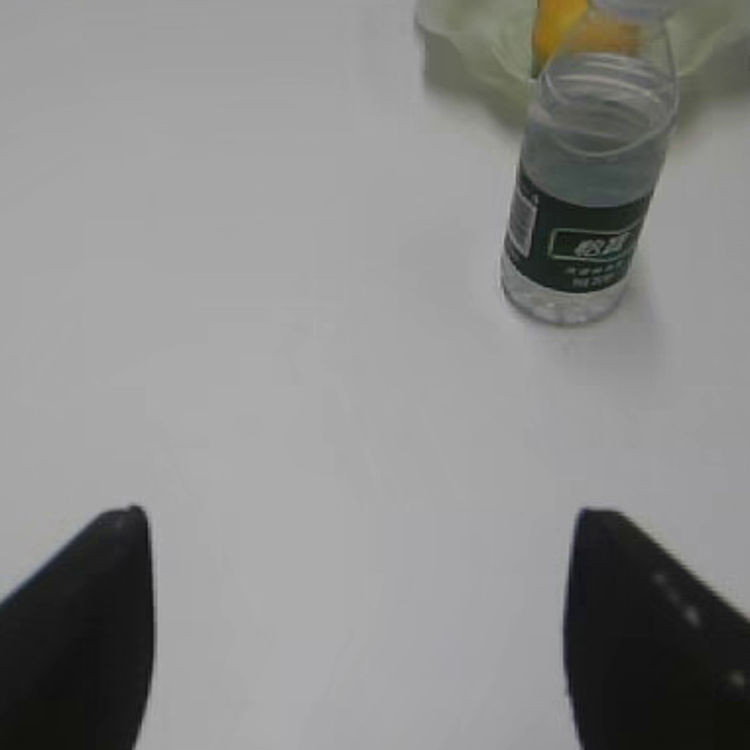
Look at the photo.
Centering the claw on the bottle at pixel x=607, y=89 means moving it 0.097 meters to the right and 0.026 meters up.
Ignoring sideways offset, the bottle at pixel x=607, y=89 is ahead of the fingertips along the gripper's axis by 0.270 meters.
